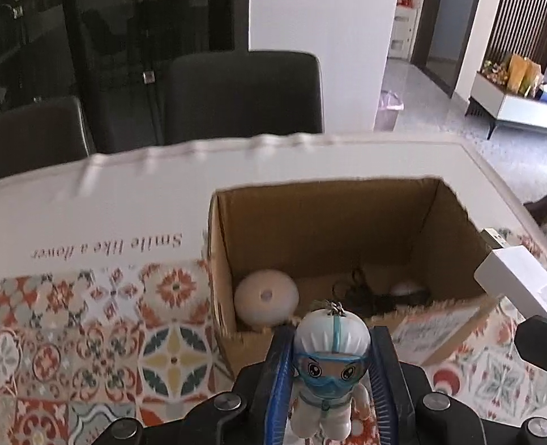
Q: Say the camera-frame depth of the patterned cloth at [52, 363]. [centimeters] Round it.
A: 35 centimeters
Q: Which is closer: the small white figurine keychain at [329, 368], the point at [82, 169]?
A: the small white figurine keychain at [329, 368]
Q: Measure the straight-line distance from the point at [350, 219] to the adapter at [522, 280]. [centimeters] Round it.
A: 25 centimeters
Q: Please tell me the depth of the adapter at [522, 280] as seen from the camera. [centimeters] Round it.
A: 11 centimeters
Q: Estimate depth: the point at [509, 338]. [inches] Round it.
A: 14 inches
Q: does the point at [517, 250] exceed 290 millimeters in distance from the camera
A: nope
